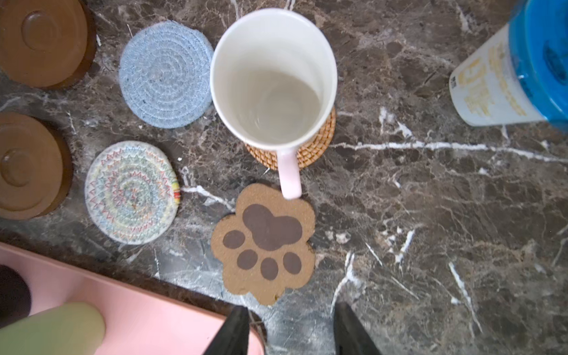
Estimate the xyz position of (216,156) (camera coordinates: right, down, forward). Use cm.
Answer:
(-7.5, -2.2, 26.1)

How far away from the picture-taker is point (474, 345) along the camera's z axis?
25.1 cm

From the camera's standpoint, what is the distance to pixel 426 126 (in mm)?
250

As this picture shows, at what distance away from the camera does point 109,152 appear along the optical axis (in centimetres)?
25.9

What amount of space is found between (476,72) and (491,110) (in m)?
0.04

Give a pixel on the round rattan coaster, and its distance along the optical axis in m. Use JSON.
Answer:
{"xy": [319, 143], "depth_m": 0.250}

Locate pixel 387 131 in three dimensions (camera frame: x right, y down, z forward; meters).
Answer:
(0.115, -0.048, 0.252)

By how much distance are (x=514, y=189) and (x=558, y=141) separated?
2.65 inches

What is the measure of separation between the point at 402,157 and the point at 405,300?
6.03 inches

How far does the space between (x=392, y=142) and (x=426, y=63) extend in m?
0.09

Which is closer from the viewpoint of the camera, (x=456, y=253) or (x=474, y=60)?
(x=474, y=60)

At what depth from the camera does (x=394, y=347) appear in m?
0.26

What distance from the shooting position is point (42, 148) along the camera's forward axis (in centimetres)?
25.9

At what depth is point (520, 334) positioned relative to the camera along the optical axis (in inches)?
9.77

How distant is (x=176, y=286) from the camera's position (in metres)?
0.27

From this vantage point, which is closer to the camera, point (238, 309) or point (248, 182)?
point (238, 309)

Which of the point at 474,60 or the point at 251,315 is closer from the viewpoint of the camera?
the point at 474,60

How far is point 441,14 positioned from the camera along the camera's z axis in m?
0.25
